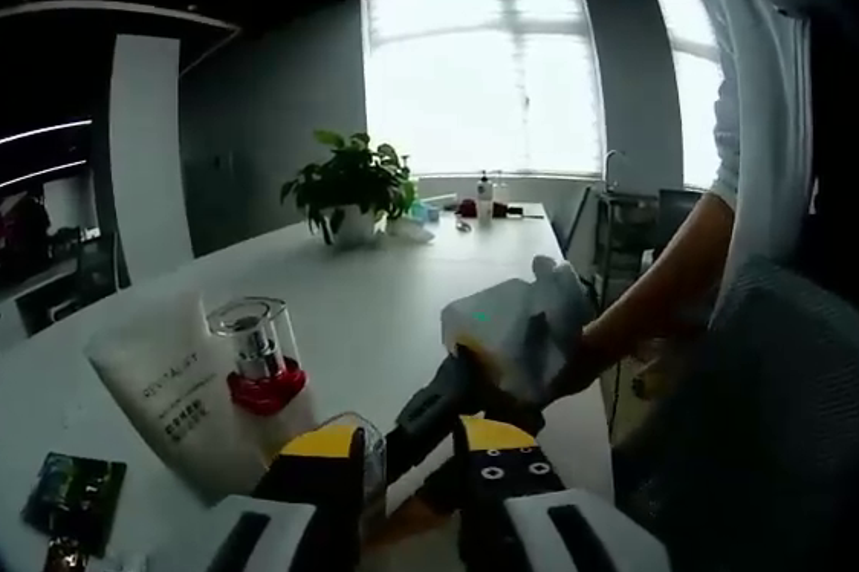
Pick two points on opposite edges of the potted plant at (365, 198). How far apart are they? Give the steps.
Real size: about 32.1 cm
Endpoints: (308, 163), (397, 218)
Size in the image = sqrt((397 - 308)^2 + (218 - 163)^2) = 105 px
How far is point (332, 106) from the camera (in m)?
2.370
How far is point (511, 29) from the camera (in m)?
1.784
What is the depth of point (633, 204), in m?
1.665
